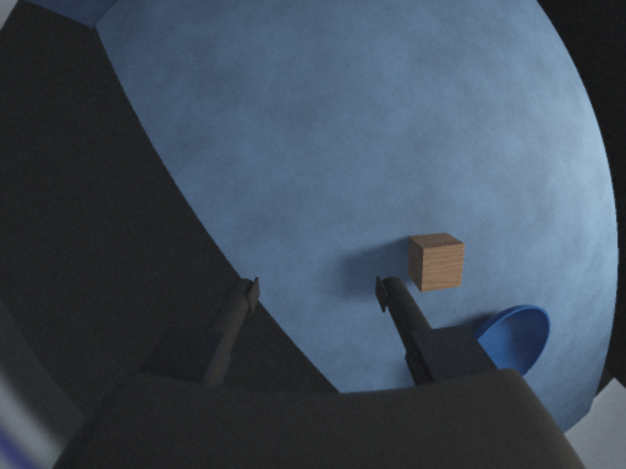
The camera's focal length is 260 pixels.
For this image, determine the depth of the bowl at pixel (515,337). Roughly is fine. The distance between the lens and the bowl at pixel (515,337) is 27 centimetres.
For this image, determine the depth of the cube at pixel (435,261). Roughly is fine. The distance between the lens and the cube at pixel (435,261) is 21 centimetres.
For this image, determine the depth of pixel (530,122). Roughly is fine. The distance between the lens and pixel (530,122) is 20 centimetres.
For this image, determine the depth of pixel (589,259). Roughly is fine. The distance between the lens and pixel (589,259) is 24 centimetres.
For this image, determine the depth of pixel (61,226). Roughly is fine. The distance between the lens and pixel (61,226) is 130 centimetres.
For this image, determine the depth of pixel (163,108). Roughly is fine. The distance between the lens and pixel (163,108) is 22 centimetres.
